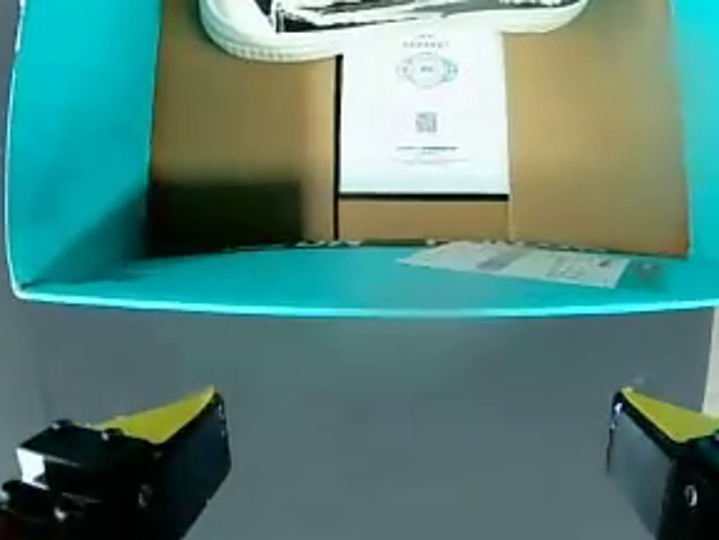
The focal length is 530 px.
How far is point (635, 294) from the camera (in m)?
0.206
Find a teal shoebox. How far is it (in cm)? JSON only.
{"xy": [416, 279], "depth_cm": 23.3}
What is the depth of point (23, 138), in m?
0.198
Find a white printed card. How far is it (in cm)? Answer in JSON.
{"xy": [421, 113], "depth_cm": 34.6}
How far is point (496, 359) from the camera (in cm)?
35.2
